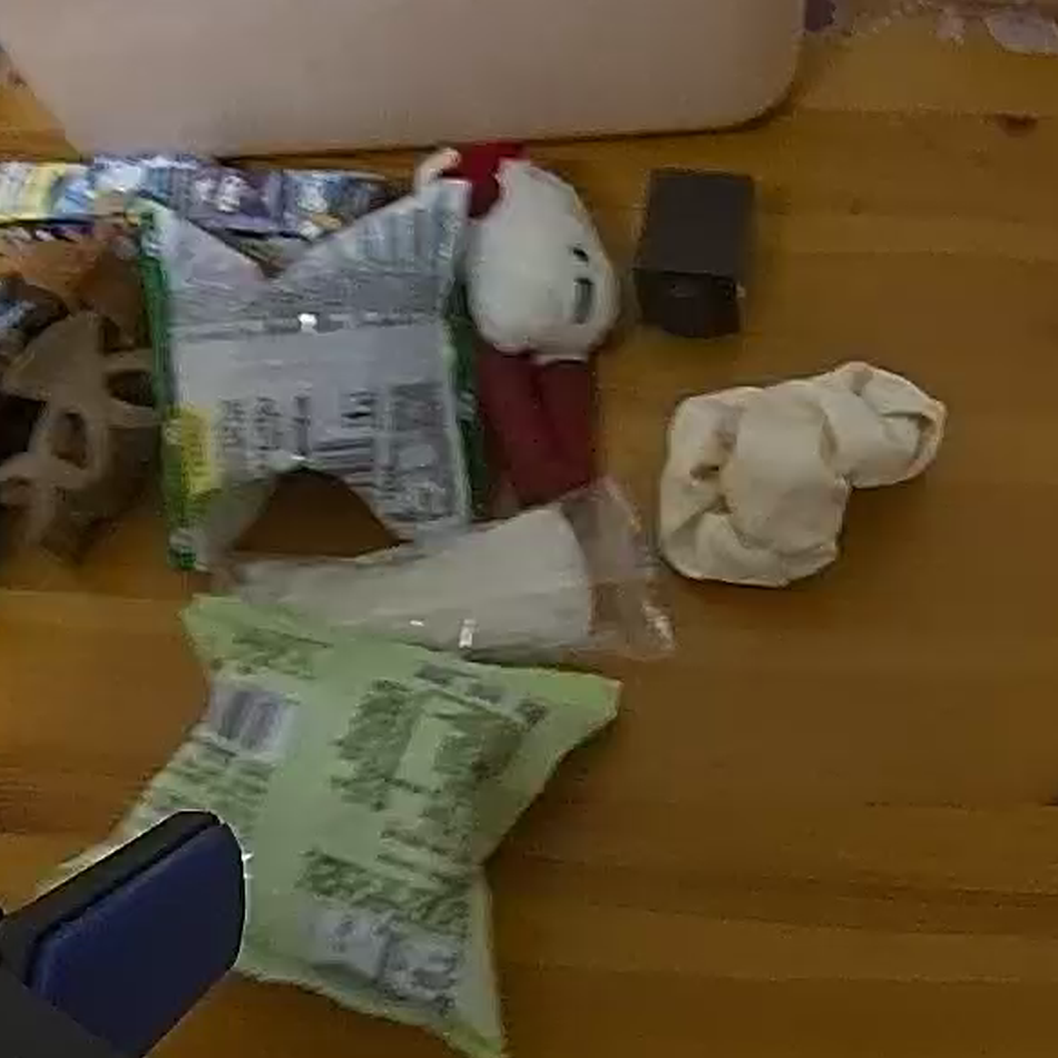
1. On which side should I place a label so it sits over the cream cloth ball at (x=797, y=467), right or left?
right
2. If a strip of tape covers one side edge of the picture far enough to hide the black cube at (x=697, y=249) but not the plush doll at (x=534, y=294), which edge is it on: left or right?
right
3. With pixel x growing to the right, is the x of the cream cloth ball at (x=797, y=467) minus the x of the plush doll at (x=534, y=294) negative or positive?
positive
